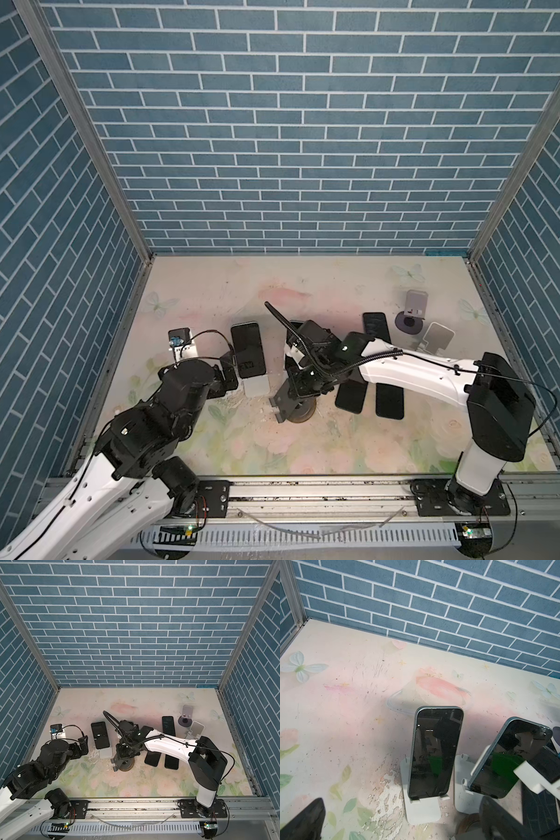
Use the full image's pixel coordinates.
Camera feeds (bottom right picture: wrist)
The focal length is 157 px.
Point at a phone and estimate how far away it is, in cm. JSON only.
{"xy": [435, 753], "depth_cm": 23.5}
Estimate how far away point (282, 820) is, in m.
0.256
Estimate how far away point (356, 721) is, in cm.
37.5
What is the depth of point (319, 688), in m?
0.406
